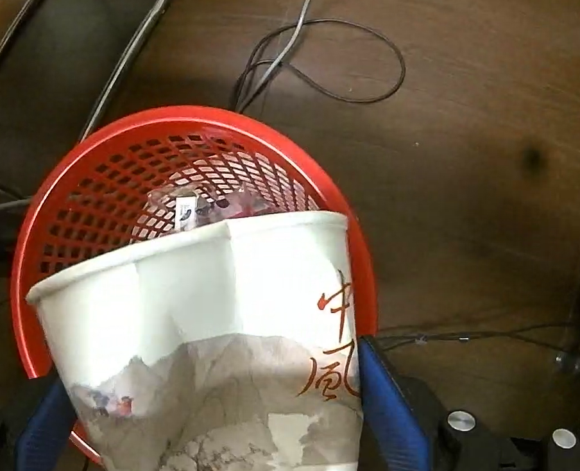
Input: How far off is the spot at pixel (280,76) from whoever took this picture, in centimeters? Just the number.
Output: 62.1
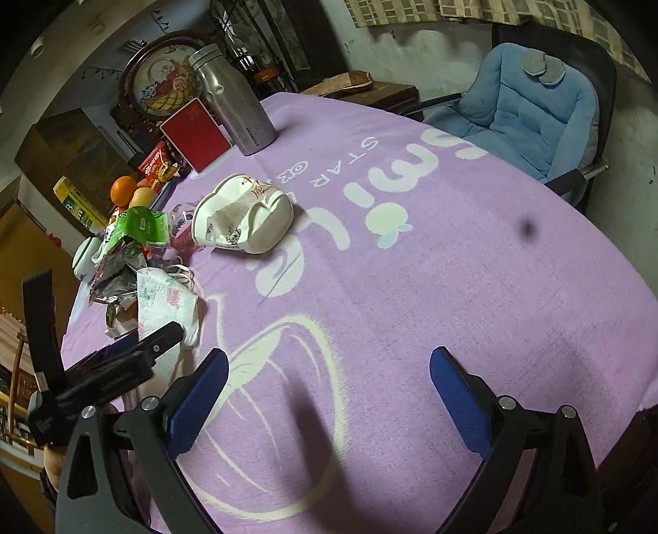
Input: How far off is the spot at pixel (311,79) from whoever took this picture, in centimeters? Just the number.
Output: 135.9
